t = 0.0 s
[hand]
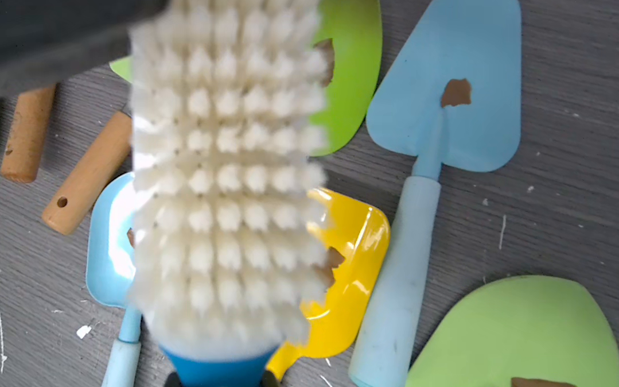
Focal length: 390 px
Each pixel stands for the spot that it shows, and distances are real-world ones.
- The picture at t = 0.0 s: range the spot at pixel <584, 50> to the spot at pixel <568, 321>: 0.125 m.
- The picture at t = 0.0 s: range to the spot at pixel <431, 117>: 0.223 m.
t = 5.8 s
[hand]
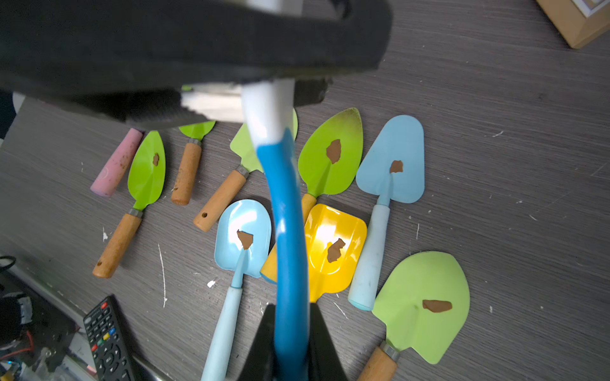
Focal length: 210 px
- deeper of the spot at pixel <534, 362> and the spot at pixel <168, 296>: The spot at pixel <168, 296>.
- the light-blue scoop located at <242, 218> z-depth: 0.272 m.
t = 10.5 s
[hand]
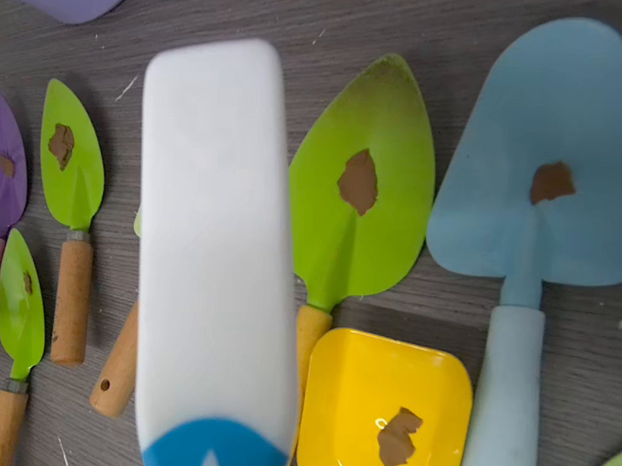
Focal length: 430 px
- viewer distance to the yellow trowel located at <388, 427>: 0.194 m.
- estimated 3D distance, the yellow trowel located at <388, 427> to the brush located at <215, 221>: 0.150 m.
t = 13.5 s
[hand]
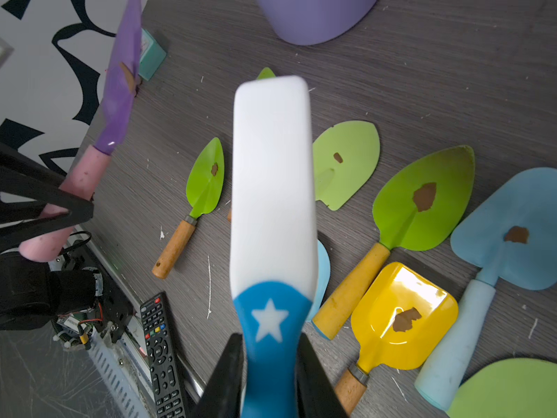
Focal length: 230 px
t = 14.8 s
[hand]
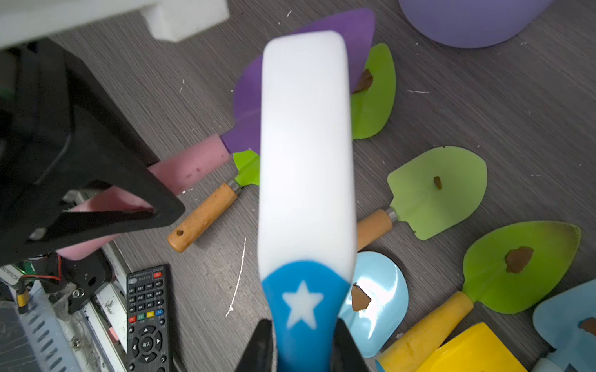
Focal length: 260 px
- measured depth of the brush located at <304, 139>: 0.084 m.
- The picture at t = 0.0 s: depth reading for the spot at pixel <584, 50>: 0.226 m.
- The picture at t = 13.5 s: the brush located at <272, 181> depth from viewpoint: 0.081 m.
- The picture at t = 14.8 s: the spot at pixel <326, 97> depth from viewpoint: 0.085 m.
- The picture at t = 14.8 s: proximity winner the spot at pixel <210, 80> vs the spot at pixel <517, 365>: The spot at pixel <517, 365>.
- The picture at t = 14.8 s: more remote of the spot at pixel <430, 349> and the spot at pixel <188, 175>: The spot at pixel <430, 349>.
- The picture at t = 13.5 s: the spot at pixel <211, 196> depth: 0.331 m.
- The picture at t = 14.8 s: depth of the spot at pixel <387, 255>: 0.266 m.
